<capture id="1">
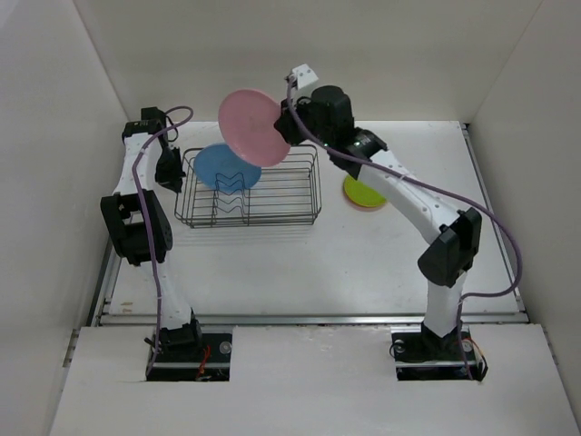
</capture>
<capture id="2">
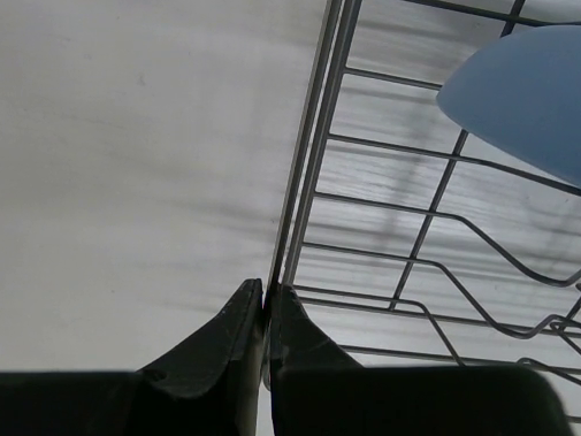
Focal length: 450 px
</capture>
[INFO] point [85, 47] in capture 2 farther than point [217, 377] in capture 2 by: 133 millimeters
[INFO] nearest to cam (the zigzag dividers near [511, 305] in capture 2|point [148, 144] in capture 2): point [148, 144] in capture 2
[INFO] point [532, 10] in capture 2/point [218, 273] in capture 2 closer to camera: point [532, 10] in capture 2
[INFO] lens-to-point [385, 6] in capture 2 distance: 195 millimeters
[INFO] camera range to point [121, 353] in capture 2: 321 millimeters
